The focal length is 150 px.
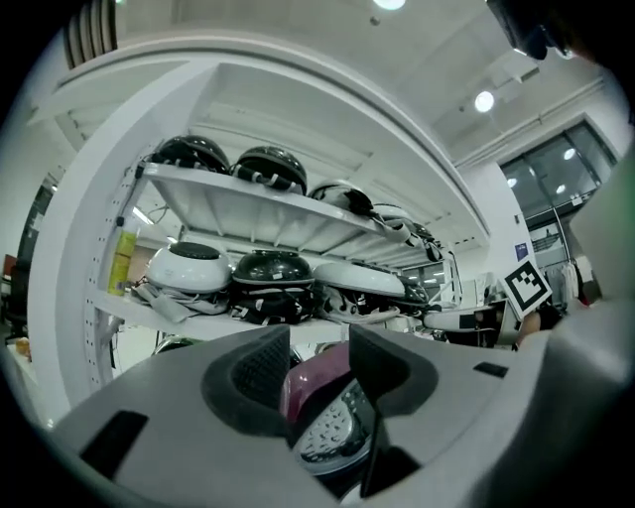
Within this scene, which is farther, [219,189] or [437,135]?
[437,135]

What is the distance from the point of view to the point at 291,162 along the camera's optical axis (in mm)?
466

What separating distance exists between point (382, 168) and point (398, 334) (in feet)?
5.223

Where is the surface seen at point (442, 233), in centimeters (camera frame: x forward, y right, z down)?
(279.6, 274.4, -39.4)

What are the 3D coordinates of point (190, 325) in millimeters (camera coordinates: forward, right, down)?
(276, -309, 181)

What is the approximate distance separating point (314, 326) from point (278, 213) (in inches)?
17.59

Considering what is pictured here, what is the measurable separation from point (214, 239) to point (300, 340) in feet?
2.690

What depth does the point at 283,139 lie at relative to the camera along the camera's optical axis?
4.000 feet

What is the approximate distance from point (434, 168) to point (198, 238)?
78.59 inches

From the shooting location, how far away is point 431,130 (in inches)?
44.51

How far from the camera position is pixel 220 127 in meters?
1.011

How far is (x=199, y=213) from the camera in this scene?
0.595m

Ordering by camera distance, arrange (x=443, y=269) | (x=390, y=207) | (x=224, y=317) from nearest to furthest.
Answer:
(x=224, y=317), (x=390, y=207), (x=443, y=269)

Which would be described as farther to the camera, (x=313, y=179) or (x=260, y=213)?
(x=313, y=179)

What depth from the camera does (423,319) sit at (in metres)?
0.598

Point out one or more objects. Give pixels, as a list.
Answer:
- lid (322, 408)

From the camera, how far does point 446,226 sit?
2198 mm

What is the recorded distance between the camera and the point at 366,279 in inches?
20.11
